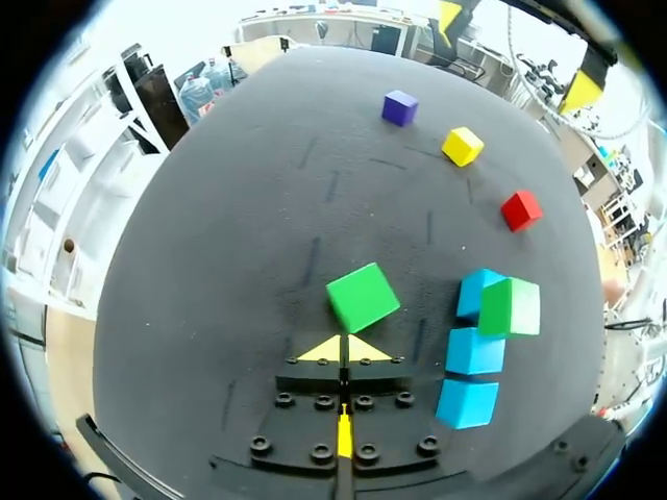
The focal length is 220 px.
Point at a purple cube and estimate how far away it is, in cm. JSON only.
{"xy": [399, 109], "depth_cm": 19.7}
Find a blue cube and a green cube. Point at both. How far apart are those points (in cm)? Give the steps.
Blue cube: at (466, 403), depth ≈ 9.3 cm
Green cube: at (362, 296), depth ≈ 11.5 cm
Difference across the image ≈ 9.2 cm
Depth difference = 11.5 - 9.3 = 2.2 cm
Total distance = √(difference across the image² + depth difference²) = √(9.2² + 2.2²) = 9.5 cm
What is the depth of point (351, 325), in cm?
10.9
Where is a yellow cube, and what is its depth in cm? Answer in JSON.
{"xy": [462, 145], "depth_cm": 17.9}
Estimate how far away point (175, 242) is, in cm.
14.7
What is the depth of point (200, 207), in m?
0.161
